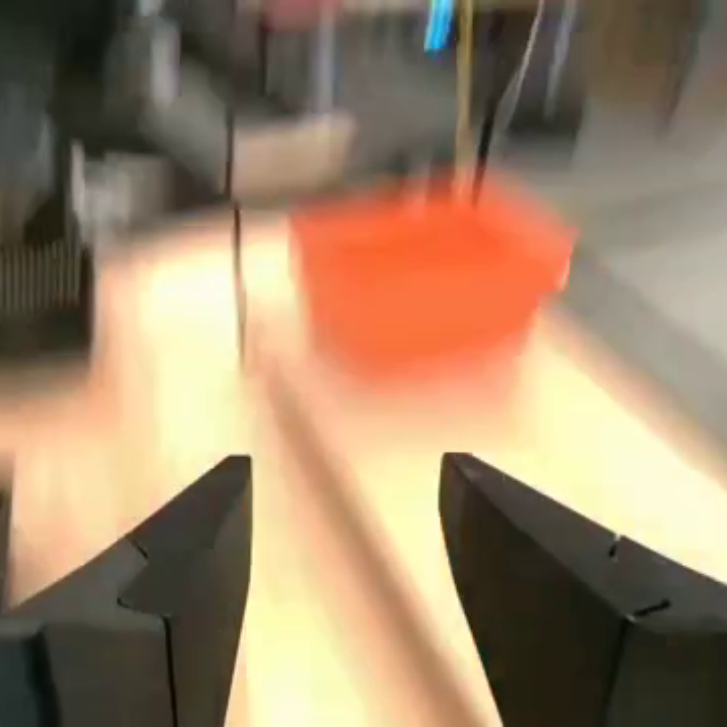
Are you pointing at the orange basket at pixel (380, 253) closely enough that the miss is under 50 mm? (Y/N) N
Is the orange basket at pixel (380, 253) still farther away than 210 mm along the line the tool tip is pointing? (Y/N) Y
